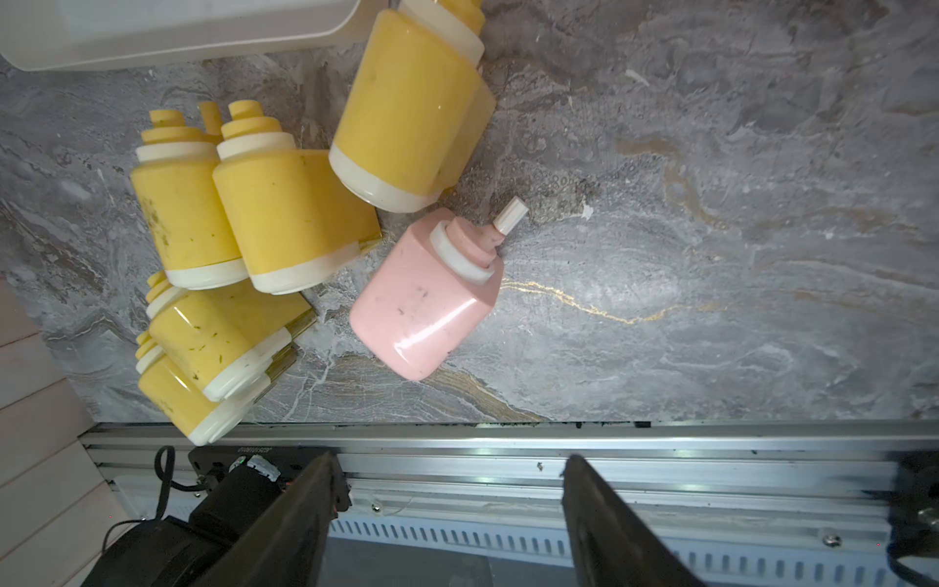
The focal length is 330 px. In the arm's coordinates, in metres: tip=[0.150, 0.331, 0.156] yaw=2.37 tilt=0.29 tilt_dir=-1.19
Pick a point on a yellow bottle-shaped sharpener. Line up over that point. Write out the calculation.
Yellow bottle-shaped sharpener: pixel (174, 186)
Where the gripper would land: (508, 296)
Offset right in the picture ≈ -0.159 m
Offset up in the picture ≈ 0.070 m
Picture right, in the arm's axes = (cos(yaw), sin(yaw)) = (cos(2.37), sin(2.37)) = (-0.717, 0.697)
Picture up, in the arm's axes = (-sin(yaw), cos(yaw)) = (-0.697, -0.717)
Move = offset right * picture right + offset up * picture up = -0.159 * (-0.717, 0.697) + 0.070 * (-0.697, -0.717) = (0.065, -0.161) m
New position = tip + move = (0.150, 0.331) + (0.065, -0.161) = (0.215, 0.170) m
Length of the move = sqrt(0.065^2 + (-0.161)^2) = 0.174 m
Lined up before moving (within 0.02 m)? 0.174 >= 0.02, so no
